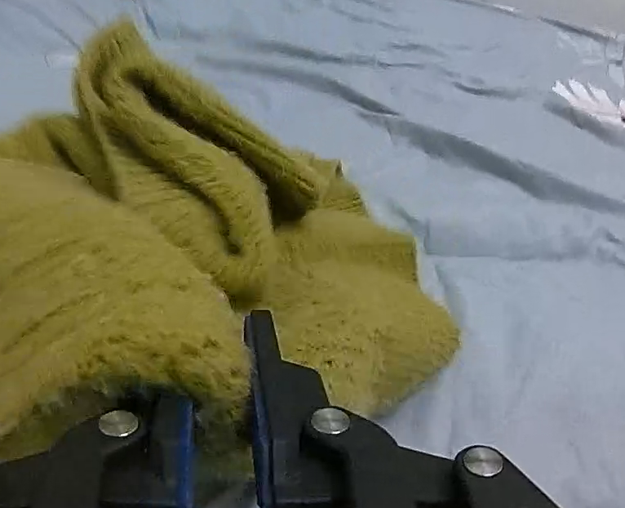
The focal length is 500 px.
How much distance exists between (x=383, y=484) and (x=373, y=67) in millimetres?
583

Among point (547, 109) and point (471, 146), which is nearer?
point (471, 146)

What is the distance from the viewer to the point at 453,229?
0.321 metres

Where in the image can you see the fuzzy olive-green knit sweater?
(86, 282)

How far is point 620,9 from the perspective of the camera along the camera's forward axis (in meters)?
1.189

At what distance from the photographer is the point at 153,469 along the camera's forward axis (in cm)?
7.5

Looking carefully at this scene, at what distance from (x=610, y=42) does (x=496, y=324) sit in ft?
2.848

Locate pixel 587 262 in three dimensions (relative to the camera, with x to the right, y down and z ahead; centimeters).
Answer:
(18.6, 1.1, 29.9)

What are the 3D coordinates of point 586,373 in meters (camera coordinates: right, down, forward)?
(0.149, 0.066, 0.235)

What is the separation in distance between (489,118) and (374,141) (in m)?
0.156

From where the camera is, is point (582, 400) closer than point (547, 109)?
Yes

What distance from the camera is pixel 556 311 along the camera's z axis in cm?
26.1

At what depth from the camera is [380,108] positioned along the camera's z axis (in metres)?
0.492

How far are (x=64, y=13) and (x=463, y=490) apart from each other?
67.4 cm

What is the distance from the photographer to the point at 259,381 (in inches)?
3.88

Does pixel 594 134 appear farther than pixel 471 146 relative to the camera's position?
Yes

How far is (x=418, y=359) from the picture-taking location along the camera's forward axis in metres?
0.203

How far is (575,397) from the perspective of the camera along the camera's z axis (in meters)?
0.230
